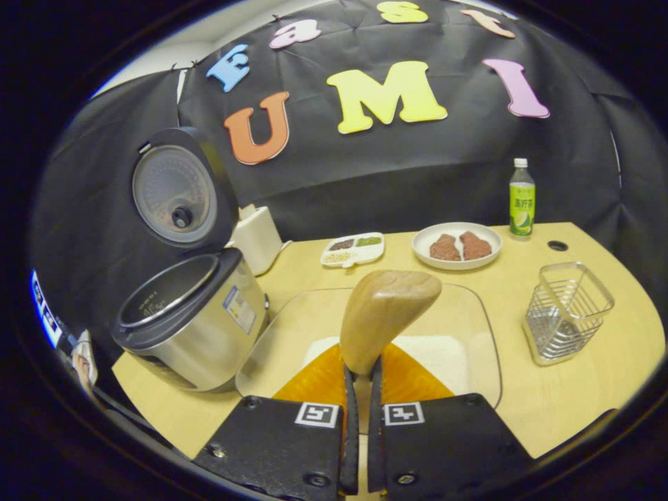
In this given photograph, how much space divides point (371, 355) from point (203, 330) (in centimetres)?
22.0

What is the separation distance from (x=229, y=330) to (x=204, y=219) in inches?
8.09

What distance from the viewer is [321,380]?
96mm

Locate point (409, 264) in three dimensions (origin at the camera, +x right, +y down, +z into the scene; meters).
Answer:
(0.163, 0.035, 0.460)

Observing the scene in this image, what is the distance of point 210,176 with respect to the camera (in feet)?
0.89

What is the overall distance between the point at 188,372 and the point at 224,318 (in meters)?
0.11

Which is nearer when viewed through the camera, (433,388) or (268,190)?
(433,388)

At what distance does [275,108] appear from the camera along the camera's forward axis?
0.65 meters

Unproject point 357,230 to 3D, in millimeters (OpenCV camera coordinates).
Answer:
(80, -78, 762)

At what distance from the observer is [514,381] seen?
15.0 cm

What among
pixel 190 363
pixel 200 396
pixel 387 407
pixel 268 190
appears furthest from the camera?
pixel 268 190

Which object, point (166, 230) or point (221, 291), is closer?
point (221, 291)

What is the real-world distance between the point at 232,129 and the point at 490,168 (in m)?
0.97

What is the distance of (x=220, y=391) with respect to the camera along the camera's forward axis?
0.24m

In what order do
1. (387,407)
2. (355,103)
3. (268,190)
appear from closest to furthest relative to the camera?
(387,407), (355,103), (268,190)

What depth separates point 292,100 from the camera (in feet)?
2.07

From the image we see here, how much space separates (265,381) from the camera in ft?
0.81

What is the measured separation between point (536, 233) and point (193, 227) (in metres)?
0.79

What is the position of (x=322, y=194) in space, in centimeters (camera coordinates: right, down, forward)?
(-4.2, -21.9, 74.8)

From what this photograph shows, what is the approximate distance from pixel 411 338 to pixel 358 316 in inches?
9.55

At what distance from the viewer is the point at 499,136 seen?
460 millimetres

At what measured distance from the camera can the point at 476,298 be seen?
0.30 meters
